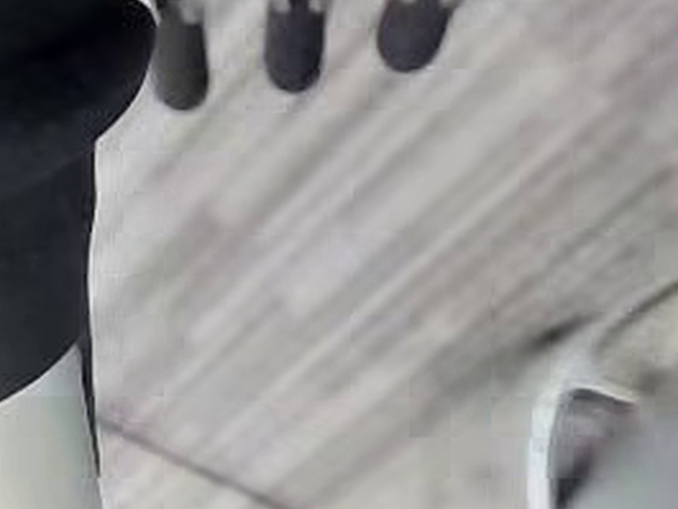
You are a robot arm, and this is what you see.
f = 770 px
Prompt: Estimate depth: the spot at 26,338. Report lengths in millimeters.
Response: Around 79 mm.

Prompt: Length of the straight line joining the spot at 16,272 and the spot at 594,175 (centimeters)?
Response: ~52.4 cm

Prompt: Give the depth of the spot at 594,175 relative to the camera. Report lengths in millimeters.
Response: Depth: 551 mm.

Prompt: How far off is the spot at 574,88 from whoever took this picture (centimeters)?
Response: It's 55.2 cm away.

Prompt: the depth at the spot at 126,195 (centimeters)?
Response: The depth is 71.1 cm.

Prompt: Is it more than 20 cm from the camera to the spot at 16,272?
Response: Nope

